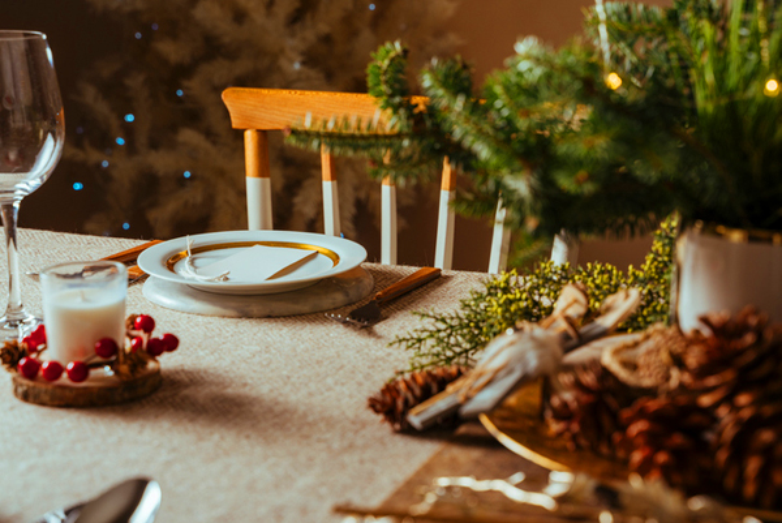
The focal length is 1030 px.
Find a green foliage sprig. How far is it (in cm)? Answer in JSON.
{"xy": [540, 303], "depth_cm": 98.6}
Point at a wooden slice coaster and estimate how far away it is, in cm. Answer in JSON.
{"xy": [89, 389], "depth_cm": 86.7}
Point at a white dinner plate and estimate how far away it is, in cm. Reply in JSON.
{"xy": [235, 241], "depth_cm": 125.3}
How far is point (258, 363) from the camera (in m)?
0.953
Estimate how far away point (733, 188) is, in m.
0.758
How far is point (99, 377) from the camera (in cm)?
88.1
